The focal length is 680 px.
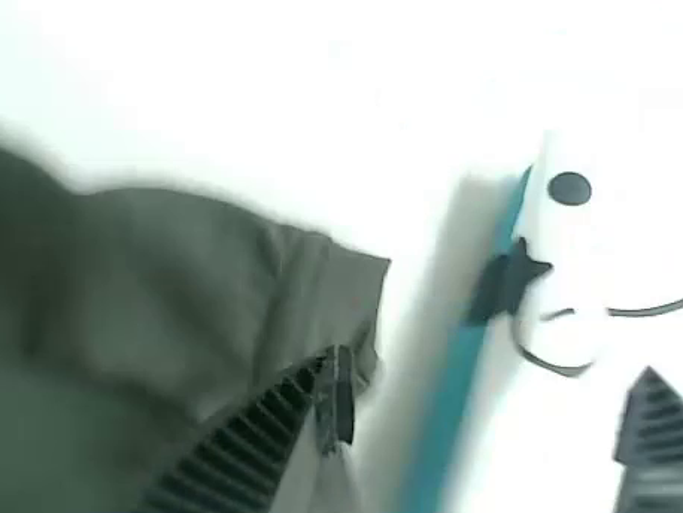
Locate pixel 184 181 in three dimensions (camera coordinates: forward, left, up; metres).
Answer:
(0.191, 0.044, 0.021)

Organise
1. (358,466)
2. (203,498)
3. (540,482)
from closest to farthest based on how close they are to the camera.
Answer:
(203,498)
(540,482)
(358,466)

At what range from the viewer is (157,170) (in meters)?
0.191

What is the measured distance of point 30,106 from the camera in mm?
188

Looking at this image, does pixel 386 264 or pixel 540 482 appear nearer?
pixel 540 482

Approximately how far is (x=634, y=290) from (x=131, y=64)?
0.147m

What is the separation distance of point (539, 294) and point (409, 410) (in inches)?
2.16

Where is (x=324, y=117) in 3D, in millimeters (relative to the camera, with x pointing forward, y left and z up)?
(198, 5, 41)

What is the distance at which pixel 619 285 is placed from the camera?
16.6 centimetres

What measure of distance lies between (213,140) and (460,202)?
0.242ft

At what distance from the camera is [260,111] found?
0.641 feet

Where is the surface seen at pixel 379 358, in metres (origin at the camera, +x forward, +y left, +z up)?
(0.195, -0.011, -0.030)

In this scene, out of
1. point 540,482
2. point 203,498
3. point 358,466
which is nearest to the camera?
point 203,498

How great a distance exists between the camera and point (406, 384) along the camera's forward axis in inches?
7.70

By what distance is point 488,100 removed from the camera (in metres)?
0.205

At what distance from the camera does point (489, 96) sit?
20.5 cm

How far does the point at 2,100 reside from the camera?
0.187 m

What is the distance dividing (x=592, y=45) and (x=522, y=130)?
3.6 cm

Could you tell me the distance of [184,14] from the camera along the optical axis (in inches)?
7.65

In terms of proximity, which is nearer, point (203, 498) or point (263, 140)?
point (203, 498)

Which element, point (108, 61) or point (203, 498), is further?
point (108, 61)

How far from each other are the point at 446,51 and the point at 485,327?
0.085 m

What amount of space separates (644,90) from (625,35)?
18 millimetres
